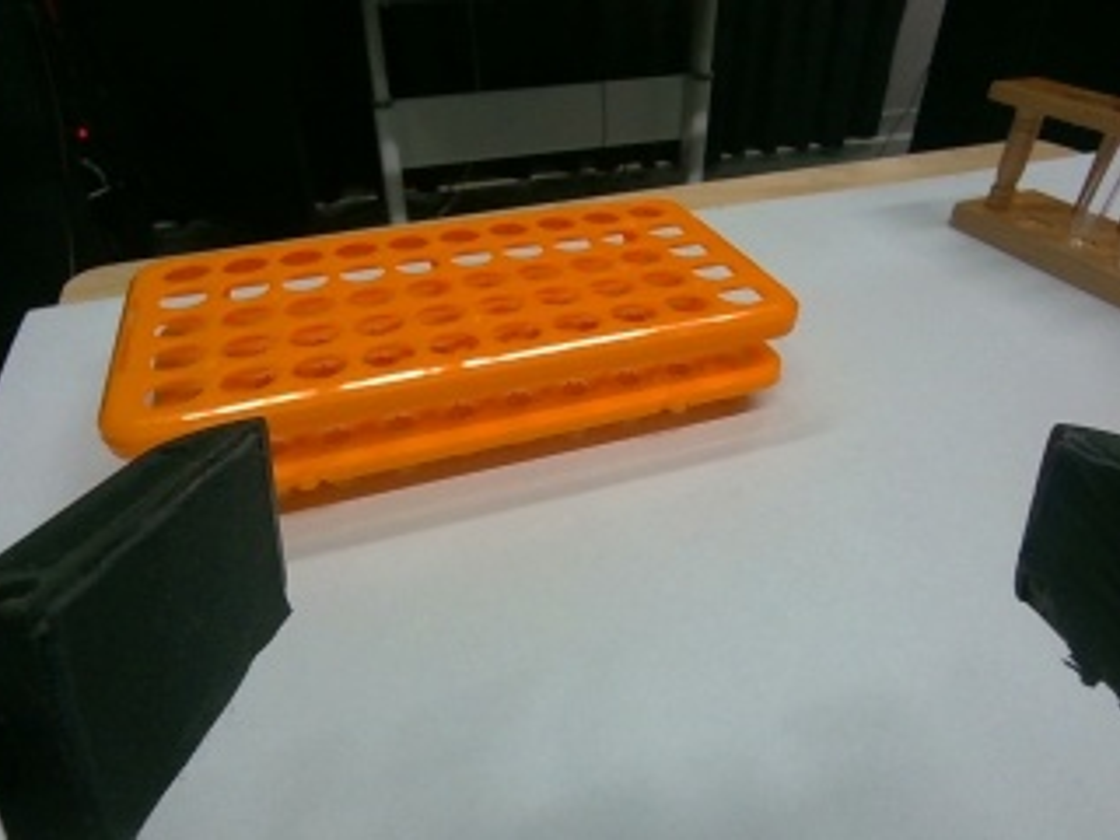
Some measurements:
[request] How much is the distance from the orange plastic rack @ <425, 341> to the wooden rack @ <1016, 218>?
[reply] The distance separating the orange plastic rack @ <425, 341> and the wooden rack @ <1016, 218> is roughly 373 mm.
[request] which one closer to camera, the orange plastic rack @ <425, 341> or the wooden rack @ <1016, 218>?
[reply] The nearer to the camera, of the orange plastic rack @ <425, 341> and the wooden rack @ <1016, 218>, is the orange plastic rack.
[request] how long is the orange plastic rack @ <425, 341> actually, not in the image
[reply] The maximum extent of the orange plastic rack @ <425, 341> is roughly 240 mm.
